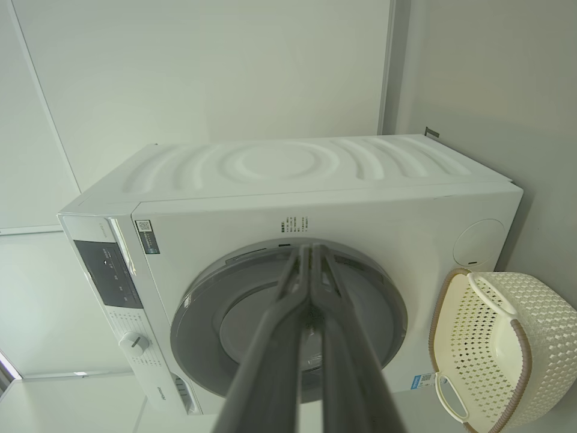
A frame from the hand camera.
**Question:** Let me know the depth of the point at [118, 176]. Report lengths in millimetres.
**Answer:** 582 mm

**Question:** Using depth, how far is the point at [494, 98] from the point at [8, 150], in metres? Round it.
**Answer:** 1.45 m

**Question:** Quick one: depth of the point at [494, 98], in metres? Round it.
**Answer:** 0.59 m

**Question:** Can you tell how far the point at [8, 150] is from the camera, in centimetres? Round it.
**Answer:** 103 cm

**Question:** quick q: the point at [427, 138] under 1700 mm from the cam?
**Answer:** Yep

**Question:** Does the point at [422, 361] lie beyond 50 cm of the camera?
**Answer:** Yep

